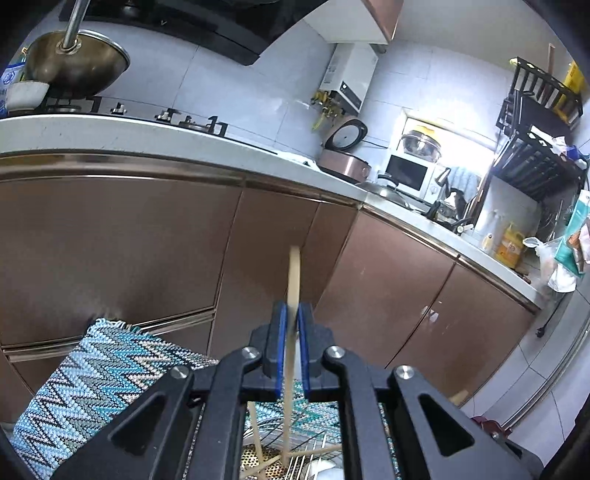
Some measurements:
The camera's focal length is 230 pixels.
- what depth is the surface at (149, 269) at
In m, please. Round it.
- 0.34 meters.
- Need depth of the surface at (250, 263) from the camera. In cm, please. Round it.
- 55 centimeters.
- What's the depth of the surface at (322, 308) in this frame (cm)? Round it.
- 103 centimeters.
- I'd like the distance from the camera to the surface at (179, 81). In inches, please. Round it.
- 23 inches.
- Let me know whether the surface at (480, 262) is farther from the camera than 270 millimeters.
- Yep.
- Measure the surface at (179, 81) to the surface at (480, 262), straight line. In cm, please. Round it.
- 129 centimeters.
